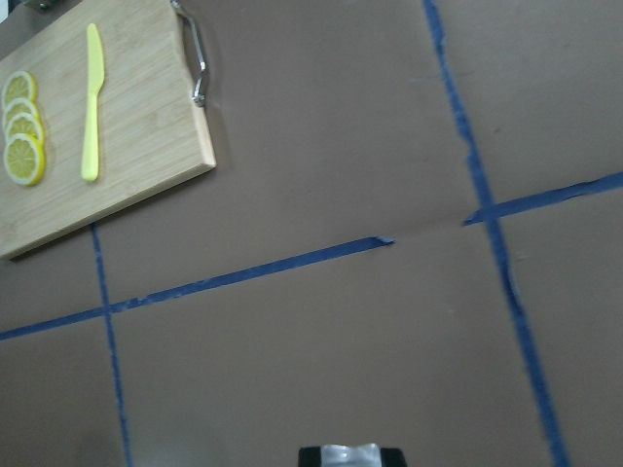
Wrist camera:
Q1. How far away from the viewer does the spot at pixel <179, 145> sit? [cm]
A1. 42.9 centimetres

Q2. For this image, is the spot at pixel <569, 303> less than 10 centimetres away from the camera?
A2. No

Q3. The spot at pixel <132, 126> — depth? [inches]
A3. 17.9 inches

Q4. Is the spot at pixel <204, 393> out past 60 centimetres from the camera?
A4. No

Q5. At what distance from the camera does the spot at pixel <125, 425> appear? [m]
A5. 0.462 metres

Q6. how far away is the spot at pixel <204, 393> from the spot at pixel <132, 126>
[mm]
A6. 272 millimetres

